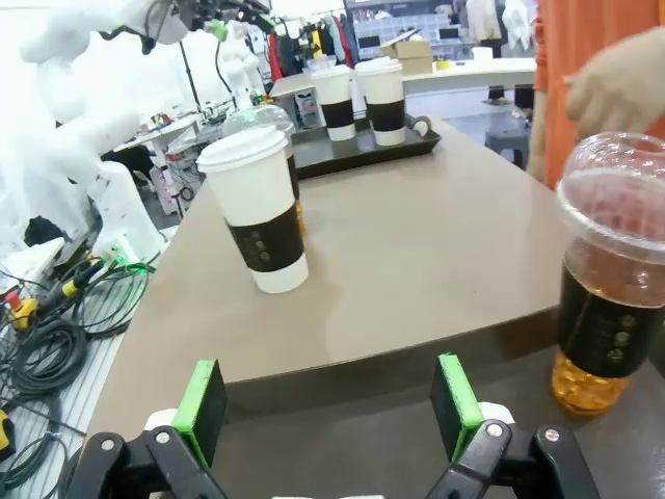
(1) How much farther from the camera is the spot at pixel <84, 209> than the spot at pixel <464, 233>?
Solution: About 2549 millimeters.
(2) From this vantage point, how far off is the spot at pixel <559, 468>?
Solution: About 72 millimeters.
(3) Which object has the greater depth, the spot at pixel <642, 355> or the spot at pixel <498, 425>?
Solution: The spot at pixel <642, 355>.
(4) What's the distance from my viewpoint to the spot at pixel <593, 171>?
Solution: About 144 millimeters.
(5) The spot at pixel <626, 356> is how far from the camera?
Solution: About 157 millimeters.
